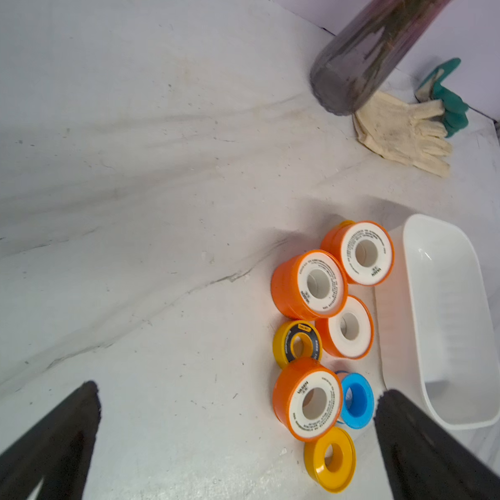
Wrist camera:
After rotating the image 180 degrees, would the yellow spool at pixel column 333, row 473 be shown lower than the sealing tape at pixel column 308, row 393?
No

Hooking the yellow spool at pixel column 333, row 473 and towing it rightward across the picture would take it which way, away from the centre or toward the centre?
Away from the centre

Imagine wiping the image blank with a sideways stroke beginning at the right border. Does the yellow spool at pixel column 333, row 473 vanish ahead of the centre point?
Yes

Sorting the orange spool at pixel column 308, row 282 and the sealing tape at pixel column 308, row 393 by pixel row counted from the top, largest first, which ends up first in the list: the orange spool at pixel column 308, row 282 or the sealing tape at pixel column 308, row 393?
The sealing tape

